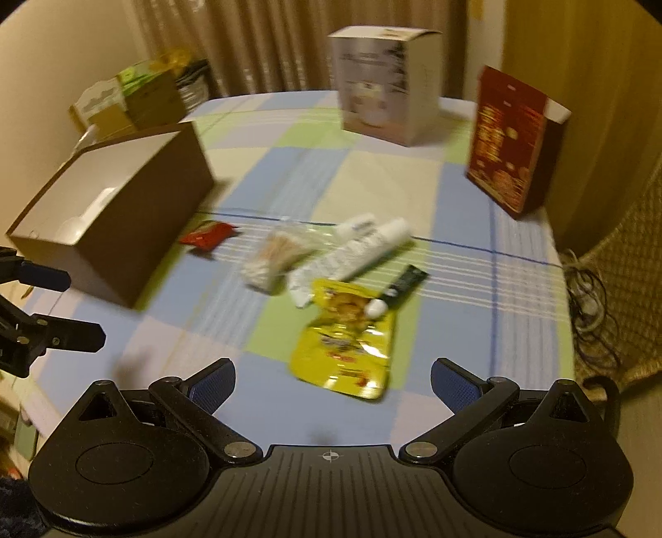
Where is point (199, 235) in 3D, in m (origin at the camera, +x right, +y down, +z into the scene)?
(-0.151, -0.060, 0.346)

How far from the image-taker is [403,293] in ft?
0.935

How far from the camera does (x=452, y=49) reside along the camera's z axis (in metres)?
1.030

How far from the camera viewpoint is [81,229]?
43.7cm

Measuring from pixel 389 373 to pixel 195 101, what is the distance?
66.24 inches

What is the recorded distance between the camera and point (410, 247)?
32.4cm

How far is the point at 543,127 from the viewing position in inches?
8.71

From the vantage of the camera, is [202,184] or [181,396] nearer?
[181,396]

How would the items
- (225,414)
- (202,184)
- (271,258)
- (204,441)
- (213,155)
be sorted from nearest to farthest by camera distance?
1. (204,441)
2. (225,414)
3. (271,258)
4. (202,184)
5. (213,155)

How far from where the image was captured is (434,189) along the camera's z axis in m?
0.376

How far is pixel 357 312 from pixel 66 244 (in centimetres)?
30.3

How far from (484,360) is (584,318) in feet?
1.727

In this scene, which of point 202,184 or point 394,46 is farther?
point 202,184

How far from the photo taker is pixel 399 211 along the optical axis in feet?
1.176

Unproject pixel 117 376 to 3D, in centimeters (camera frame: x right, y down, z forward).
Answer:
(-22.4, 9.7, 26.9)

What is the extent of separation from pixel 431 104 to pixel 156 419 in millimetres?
546

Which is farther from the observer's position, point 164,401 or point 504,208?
point 504,208

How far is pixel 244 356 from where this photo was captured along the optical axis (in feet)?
0.893

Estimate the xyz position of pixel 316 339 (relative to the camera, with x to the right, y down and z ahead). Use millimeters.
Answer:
(-9, 45, 261)

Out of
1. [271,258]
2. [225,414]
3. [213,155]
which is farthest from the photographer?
[213,155]

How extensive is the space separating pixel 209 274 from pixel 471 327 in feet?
0.922

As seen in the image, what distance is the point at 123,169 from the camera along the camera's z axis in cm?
47.3

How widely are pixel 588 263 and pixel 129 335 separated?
1003 millimetres
